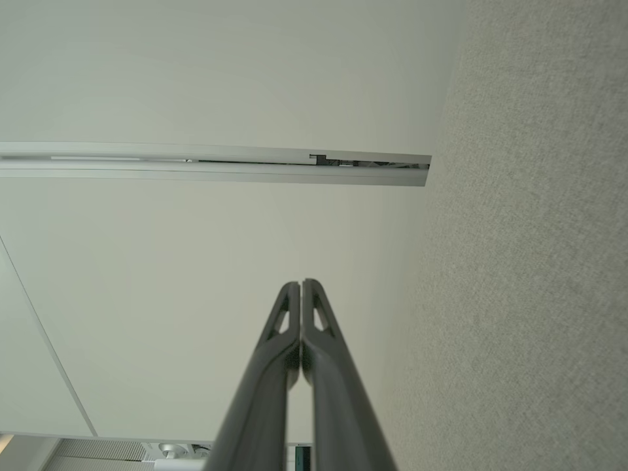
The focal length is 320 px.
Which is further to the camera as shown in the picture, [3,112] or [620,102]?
[3,112]

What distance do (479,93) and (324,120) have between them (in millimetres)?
393

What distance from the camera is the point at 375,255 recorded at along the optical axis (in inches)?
29.79

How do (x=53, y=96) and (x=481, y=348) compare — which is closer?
(x=481, y=348)

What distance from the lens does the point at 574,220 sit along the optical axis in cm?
16.9

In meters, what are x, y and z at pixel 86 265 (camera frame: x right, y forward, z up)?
(-0.514, 0.698, -0.067)

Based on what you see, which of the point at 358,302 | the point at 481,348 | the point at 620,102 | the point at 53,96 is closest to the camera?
the point at 620,102

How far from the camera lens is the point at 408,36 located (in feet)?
1.962

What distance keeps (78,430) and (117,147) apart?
88.8 centimetres

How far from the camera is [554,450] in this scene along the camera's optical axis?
16.2cm

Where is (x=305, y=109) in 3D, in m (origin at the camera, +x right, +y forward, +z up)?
(-0.016, 0.635, 0.240)

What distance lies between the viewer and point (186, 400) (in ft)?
2.902

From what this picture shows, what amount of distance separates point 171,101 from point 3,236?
48.2 centimetres

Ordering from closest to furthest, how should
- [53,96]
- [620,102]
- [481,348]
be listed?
[620,102]
[481,348]
[53,96]

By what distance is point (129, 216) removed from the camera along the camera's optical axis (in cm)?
67.0

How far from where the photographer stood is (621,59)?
0.501 feet

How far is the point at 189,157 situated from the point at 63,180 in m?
0.261

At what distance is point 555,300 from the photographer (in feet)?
0.574

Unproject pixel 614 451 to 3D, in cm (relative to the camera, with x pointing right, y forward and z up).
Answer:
(13.2, 13.2, -9.4)

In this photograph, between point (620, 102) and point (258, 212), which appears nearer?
point (620, 102)

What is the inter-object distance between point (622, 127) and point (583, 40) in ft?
0.201

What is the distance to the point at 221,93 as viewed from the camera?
614 mm

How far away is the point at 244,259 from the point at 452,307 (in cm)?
52.6
